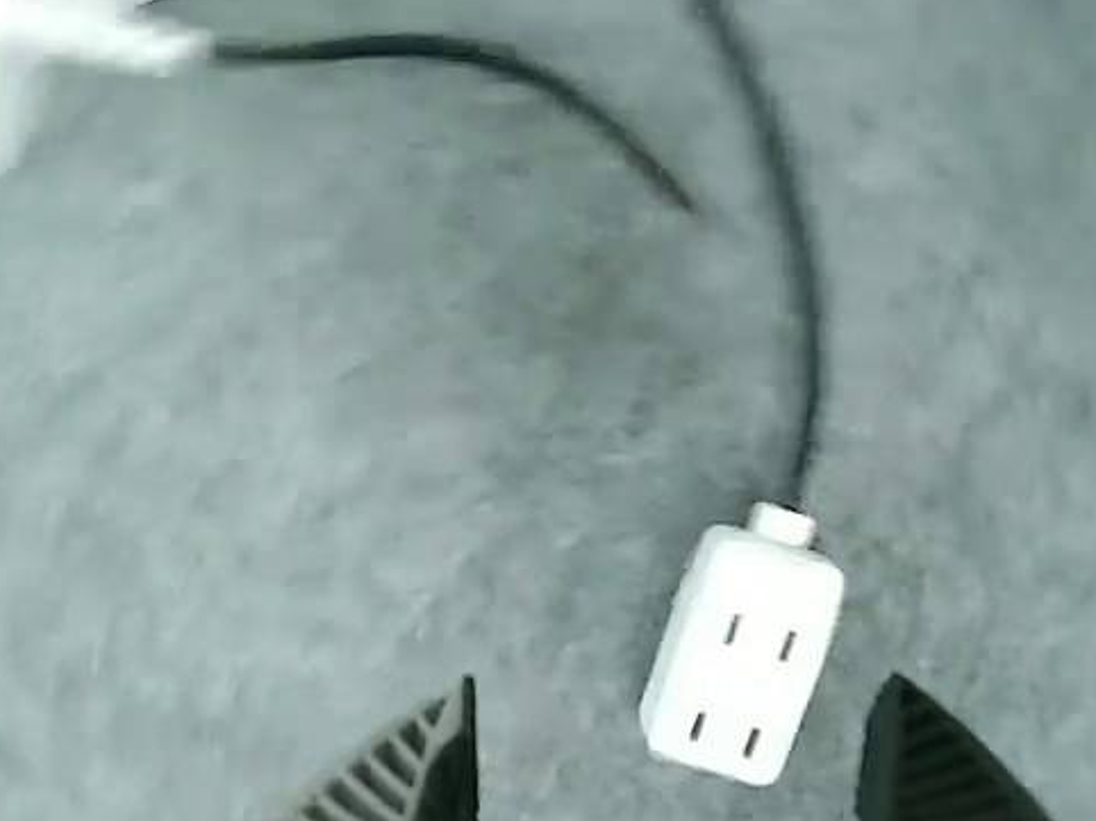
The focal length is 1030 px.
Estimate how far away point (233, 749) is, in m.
0.241
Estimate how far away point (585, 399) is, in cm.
20.9
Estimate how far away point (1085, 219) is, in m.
0.191
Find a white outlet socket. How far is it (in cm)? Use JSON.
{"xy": [744, 653], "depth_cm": 19.4}
